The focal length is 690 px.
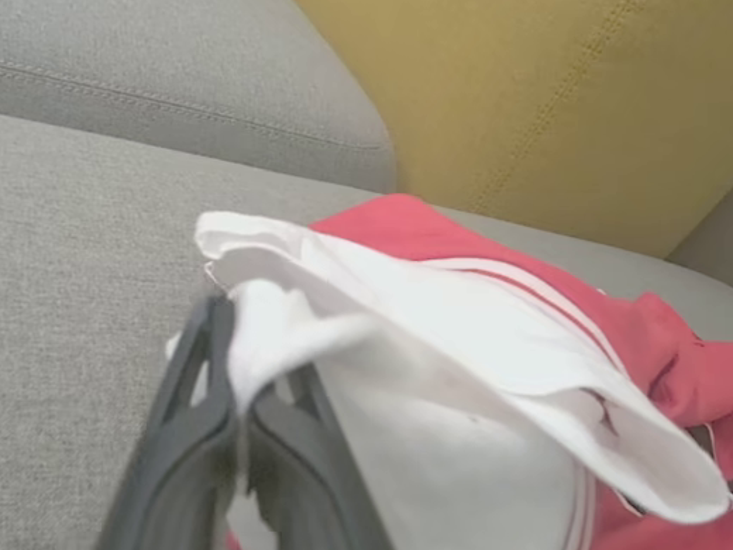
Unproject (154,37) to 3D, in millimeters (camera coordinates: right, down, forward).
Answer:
(-166, -189, 523)

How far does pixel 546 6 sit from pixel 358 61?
257mm

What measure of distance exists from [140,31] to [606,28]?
370 millimetres

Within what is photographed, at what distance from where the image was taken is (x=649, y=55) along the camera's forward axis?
0.593m

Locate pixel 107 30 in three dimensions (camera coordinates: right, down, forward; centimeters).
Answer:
(-19.4, -18.7, 49.5)

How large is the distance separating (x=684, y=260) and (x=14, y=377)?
0.792 metres

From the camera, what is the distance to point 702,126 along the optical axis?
2.198 feet

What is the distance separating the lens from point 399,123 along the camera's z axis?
73.5cm

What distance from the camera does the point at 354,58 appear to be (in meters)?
0.817

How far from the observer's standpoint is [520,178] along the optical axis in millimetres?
651

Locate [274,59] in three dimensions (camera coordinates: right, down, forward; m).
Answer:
(-0.081, -0.190, 0.603)

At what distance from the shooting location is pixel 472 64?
661 millimetres

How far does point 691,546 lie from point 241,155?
396mm

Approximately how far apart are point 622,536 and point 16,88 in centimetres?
43.1

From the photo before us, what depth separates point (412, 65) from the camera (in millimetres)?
730

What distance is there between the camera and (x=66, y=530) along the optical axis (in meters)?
0.166

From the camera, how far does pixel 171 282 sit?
10.22 inches

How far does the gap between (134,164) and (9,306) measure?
0.474 feet
